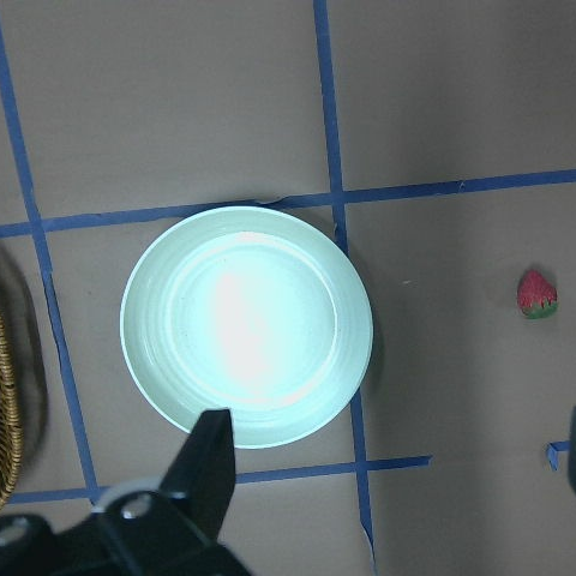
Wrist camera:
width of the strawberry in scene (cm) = 3.6
